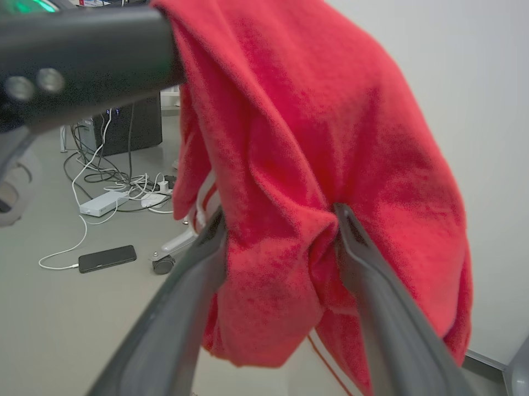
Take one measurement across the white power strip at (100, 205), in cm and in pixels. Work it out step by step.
Physical size ~ 20.1 cm
Endpoints: (83, 213), (127, 193)
Apparent size = sqrt((127 - 83)**2 + (213 - 193)**2) = 48 px
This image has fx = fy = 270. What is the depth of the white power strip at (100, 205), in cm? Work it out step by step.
Distance = focal length * physical size / apparent size = 270 * 20.1 / 48 = 113.1 cm
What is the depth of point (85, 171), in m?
1.489
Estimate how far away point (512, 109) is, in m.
0.460
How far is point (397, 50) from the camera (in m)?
0.519
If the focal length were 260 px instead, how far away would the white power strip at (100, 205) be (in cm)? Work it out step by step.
Distance = focal length * physical size / apparent size = 260 * 20.1 / 48 = 108.9 cm
